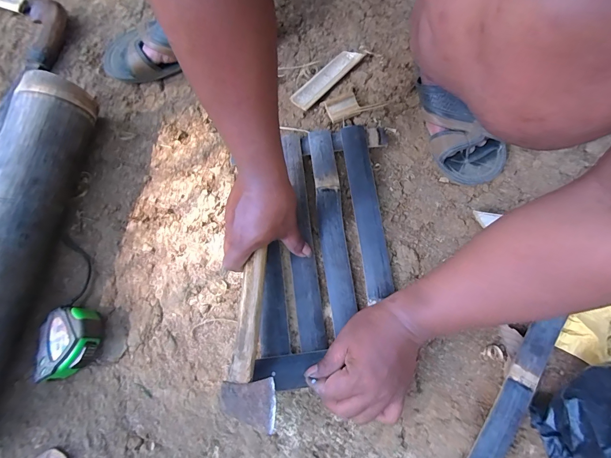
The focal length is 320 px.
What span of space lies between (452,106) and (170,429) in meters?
0.569

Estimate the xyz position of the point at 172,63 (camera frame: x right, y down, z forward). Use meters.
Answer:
(-0.218, -0.272, 0.521)

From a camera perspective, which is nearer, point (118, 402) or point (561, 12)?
point (561, 12)

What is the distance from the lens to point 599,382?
32.0cm

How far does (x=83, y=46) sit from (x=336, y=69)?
1.492 ft

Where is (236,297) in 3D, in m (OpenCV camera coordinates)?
(-0.093, 0.092, 0.426)

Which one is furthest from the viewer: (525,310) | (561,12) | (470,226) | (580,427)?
(470,226)

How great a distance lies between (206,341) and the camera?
0.410 m

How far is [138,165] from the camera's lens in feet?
1.630

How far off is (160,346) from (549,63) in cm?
45.7

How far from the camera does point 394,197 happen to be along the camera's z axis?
1.518ft

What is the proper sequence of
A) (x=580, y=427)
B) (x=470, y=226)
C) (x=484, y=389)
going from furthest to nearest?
(x=470, y=226), (x=484, y=389), (x=580, y=427)

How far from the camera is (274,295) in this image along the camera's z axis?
412 millimetres

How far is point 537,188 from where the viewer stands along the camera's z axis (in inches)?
18.29

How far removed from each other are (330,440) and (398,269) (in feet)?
0.729

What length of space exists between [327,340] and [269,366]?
3.05 inches

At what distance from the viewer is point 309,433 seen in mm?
372

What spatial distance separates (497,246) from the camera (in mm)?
267

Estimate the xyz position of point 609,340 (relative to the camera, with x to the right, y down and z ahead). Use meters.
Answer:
(0.385, 0.141, 0.401)

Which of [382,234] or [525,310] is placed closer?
[525,310]

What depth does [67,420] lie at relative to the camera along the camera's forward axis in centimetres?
38.7

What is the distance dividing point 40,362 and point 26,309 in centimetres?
7.8
